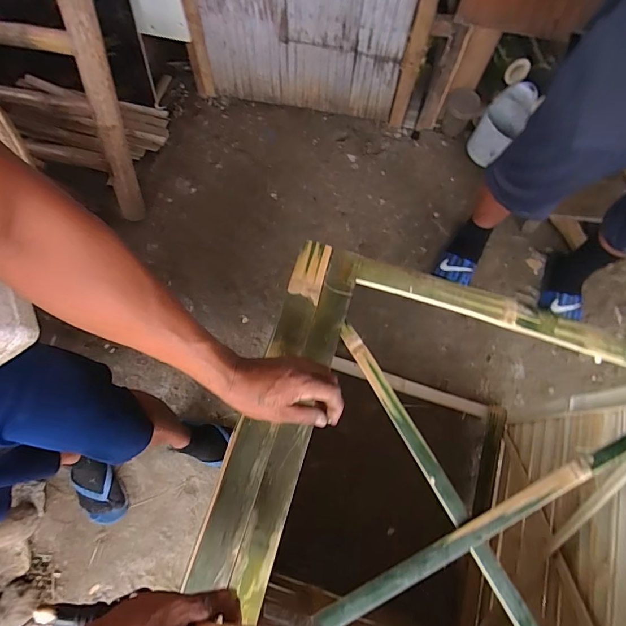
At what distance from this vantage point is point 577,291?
130.1 centimetres

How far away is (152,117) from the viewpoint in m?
1.506

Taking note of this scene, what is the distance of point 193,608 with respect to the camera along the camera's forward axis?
0.341 metres

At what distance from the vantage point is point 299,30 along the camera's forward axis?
125.9cm

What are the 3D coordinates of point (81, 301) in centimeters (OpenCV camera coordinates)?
(-18.5, -0.9, 31.8)

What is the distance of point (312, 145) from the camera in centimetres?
148.7

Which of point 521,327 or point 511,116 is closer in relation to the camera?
point 521,327

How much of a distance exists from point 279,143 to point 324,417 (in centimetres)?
129.0

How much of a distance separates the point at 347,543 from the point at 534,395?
70.6 cm

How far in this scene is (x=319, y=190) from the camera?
1.425 meters

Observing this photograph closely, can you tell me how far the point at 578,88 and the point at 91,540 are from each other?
149.9 centimetres

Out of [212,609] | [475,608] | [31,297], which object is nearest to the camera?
[31,297]

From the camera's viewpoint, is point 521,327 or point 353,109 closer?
point 521,327

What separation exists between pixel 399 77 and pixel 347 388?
3.586ft

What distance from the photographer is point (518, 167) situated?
36.88 inches

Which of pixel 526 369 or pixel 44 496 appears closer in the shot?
pixel 44 496

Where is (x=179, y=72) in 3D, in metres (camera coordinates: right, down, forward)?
(-0.518, -0.933, 1.543)

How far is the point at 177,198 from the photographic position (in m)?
1.407

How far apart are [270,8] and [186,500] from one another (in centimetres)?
144.6

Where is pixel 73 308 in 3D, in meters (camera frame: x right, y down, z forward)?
(-0.194, -0.004, 0.323)

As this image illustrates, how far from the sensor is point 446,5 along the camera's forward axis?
121.6 centimetres

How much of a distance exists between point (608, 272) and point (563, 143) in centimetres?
86.7

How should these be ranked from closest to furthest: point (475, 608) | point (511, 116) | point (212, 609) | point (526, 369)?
point (212, 609) < point (475, 608) < point (526, 369) < point (511, 116)
